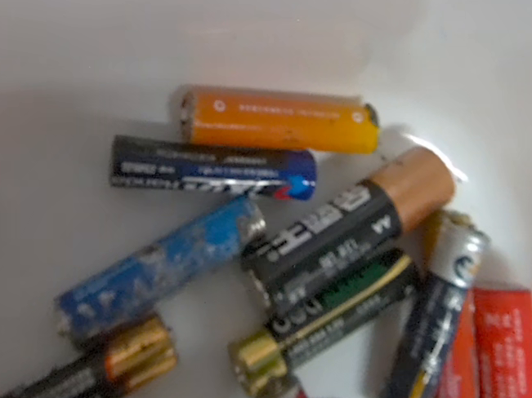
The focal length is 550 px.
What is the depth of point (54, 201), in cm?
11.4
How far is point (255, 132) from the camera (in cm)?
11.8
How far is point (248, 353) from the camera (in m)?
0.112
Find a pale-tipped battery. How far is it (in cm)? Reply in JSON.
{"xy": [118, 296], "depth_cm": 10.7}
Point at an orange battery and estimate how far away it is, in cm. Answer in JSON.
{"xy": [255, 119], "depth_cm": 11.7}
